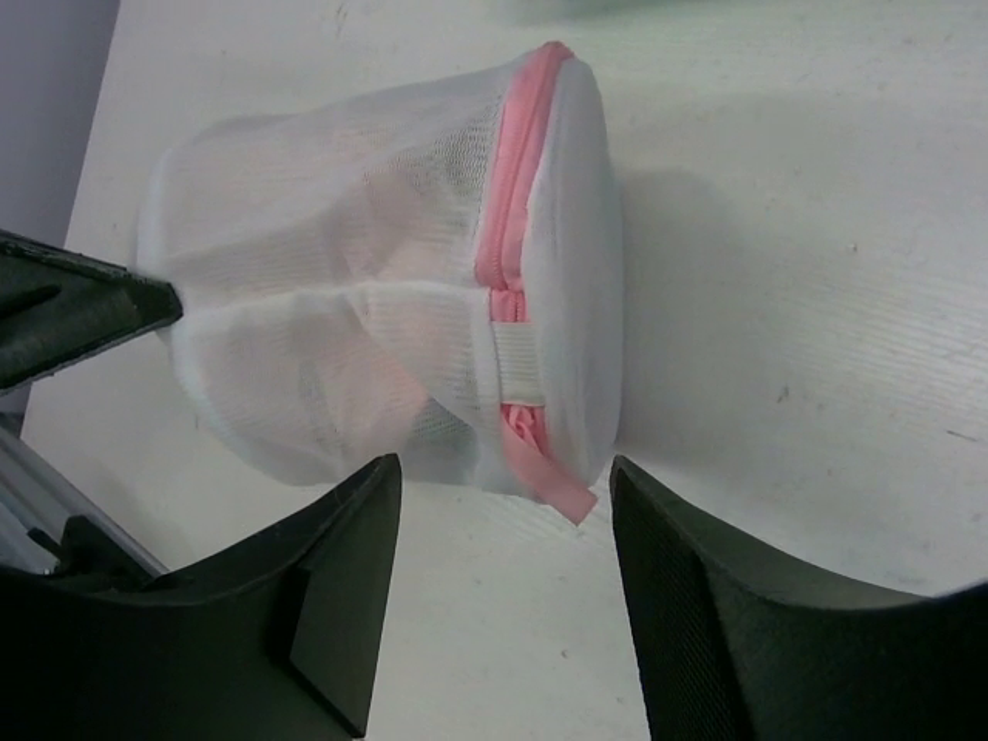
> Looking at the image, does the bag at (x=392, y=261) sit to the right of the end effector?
no
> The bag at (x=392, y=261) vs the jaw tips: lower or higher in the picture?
higher
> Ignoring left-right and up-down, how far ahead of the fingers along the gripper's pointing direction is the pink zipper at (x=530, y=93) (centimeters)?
~7.3 centimeters
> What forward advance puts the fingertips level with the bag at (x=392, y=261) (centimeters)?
~5.8 centimeters
